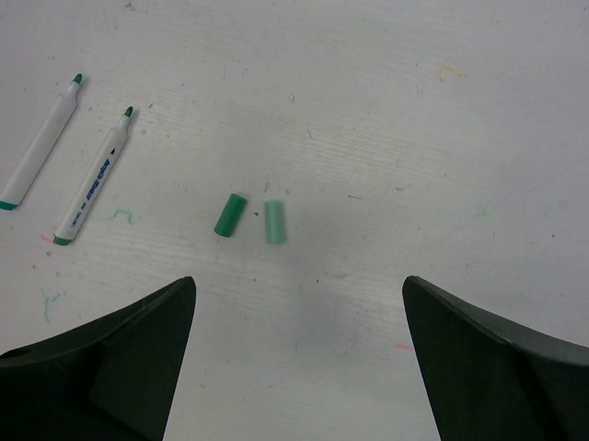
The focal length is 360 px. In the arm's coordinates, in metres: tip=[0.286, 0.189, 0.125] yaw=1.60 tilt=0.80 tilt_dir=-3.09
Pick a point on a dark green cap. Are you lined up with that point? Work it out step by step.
Dark green cap: pixel (230, 213)
Spot straight below the gripper: (304, 239)
Offset right in the picture ≈ -0.051 m
Offset up in the picture ≈ 0.019 m
Picture right, in the arm's axes = (cos(yaw), sin(yaw)) = (cos(1.60), sin(1.60)) = (-0.029, 1.000)
Picture up, in the arm's axes = (-sin(yaw), cos(yaw)) = (-1.000, -0.029)
Move = offset right × picture right + offset up × picture up = -0.051 × (-0.029, 1.000) + 0.019 × (-1.000, -0.029) = (-0.018, -0.052) m
New position = tip + move = (0.286, 0.189) + (-0.018, -0.052) = (0.268, 0.137) m
Distance to move = √((-0.018)² + (-0.052)²) = 0.055 m
Lined up (within 0.02 m)? 0.055 ≥ 0.02, so no
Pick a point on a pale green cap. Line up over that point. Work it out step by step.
Pale green cap: pixel (273, 220)
Spot straight below the gripper: (304, 239)
Offset right in the picture ≈ -0.022 m
Offset up in the picture ≈ 0.014 m
Picture right, in the arm's axes = (cos(yaw), sin(yaw)) = (cos(1.60), sin(1.60)) = (-0.029, 1.000)
Picture up, in the arm's axes = (-sin(yaw), cos(yaw)) = (-1.000, -0.029)
Move = offset right × picture right + offset up × picture up = -0.022 × (-0.029, 1.000) + 0.014 × (-1.000, -0.029) = (-0.013, -0.022) m
New position = tip + move = (0.286, 0.189) + (-0.013, -0.022) = (0.273, 0.167) m
Distance to move = √((-0.013)² + (-0.022)²) = 0.026 m
Lined up before the move (within 0.02 m)? 0.026 ≥ 0.02, so no
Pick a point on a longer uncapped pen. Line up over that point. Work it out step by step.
Longer uncapped pen: pixel (92, 175)
Spot straight below the gripper: (304, 239)
Offset right in the picture ≈ -0.149 m
Offset up in the picture ≈ 0.046 m
Picture right, in the arm's axes = (cos(yaw), sin(yaw)) = (cos(1.60), sin(1.60)) = (-0.029, 1.000)
Picture up, in the arm's axes = (-sin(yaw), cos(yaw)) = (-1.000, -0.029)
Move = offset right × picture right + offset up × picture up = -0.149 × (-0.029, 1.000) + 0.046 × (-1.000, -0.029) = (-0.042, -0.150) m
New position = tip + move = (0.286, 0.189) + (-0.042, -0.150) = (0.244, 0.039) m
Distance to move = √((-0.042)² + (-0.150)²) = 0.156 m
Lined up before the move (within 0.02 m)? 0.156 ≥ 0.02, so no
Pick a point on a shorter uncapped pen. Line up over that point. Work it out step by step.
Shorter uncapped pen: pixel (41, 139)
Spot straight below the gripper: (304, 239)
Offset right in the picture ≈ -0.185 m
Offset up in the picture ≈ 0.071 m
Picture right, in the arm's axes = (cos(yaw), sin(yaw)) = (cos(1.60), sin(1.60)) = (-0.029, 1.000)
Picture up, in the arm's axes = (-sin(yaw), cos(yaw)) = (-1.000, -0.029)
Move = offset right × picture right + offset up × picture up = -0.185 × (-0.029, 1.000) + 0.071 × (-1.000, -0.029) = (-0.066, -0.187) m
New position = tip + move = (0.286, 0.189) + (-0.066, -0.187) = (0.220, 0.002) m
Distance to move = √((-0.066)² + (-0.187)²) = 0.198 m
Lined up before the move (within 0.02 m)? 0.198 ≥ 0.02, so no
